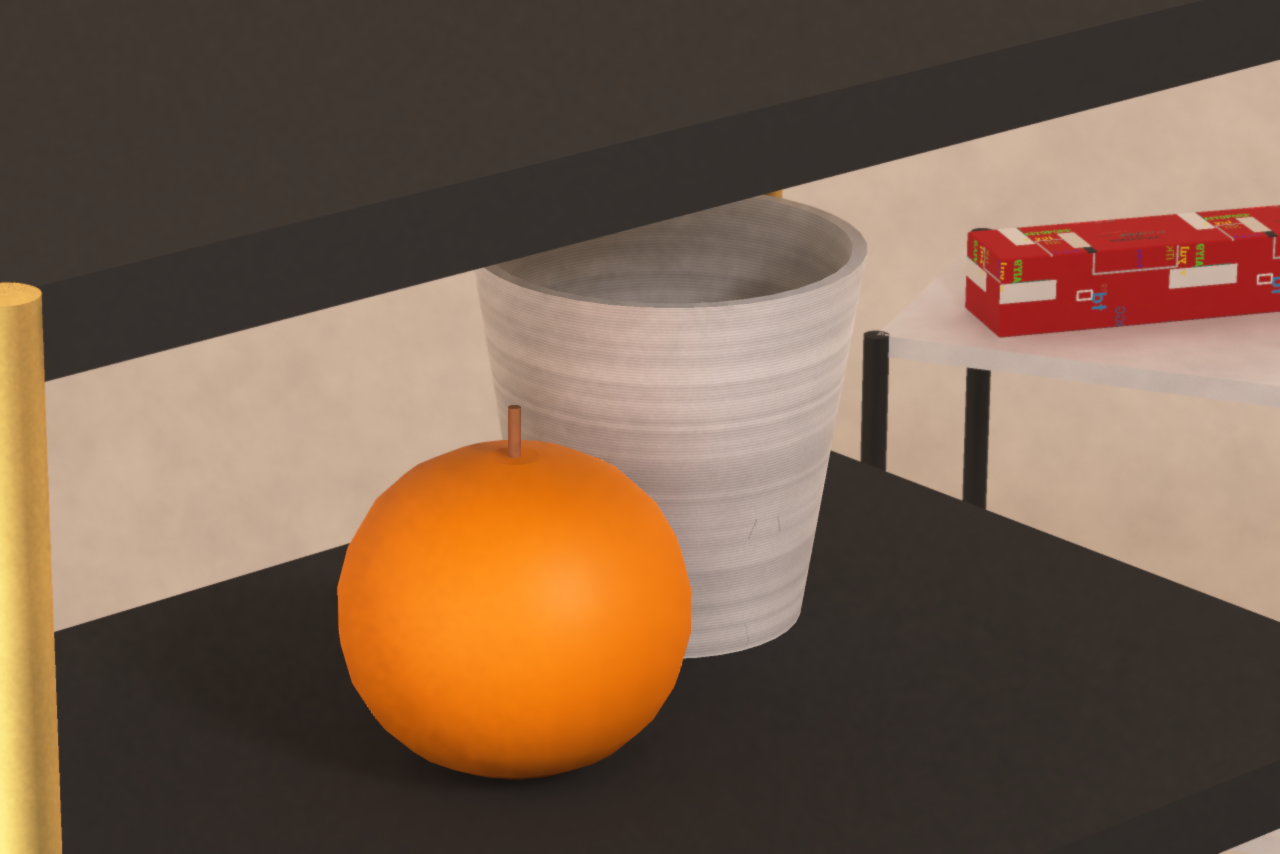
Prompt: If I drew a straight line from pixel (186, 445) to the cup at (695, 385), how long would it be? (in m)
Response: 2.72 m.

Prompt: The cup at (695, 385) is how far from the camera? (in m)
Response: 0.98 m.

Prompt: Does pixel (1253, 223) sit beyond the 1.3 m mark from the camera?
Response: Yes.

